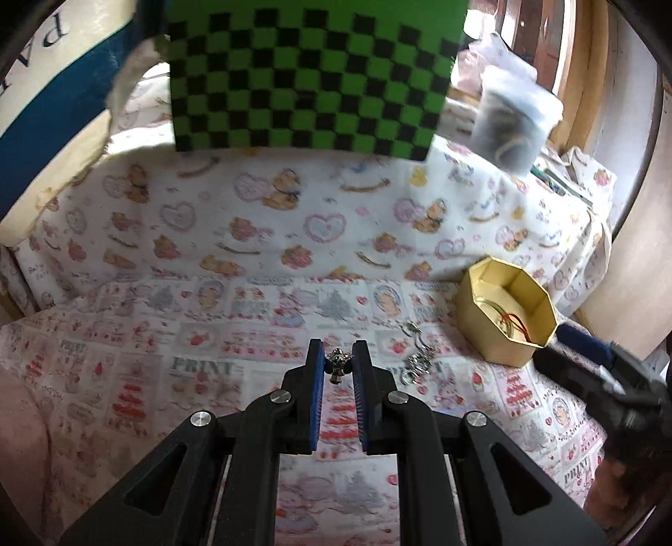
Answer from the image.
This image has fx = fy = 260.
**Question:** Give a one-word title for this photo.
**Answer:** Gripping

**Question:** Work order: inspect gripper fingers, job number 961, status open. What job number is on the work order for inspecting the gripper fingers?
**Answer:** Job number 961

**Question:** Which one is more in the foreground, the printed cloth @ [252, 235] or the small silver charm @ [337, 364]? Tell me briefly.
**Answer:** Closer: the small silver charm

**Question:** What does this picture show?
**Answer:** A black two-fingered gripper holds a small metallic piece above a cloth printed with cartoon designs, with an open yellowish box, a small silver chain and a second gripper nearby.

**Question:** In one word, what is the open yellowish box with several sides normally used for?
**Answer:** Storage

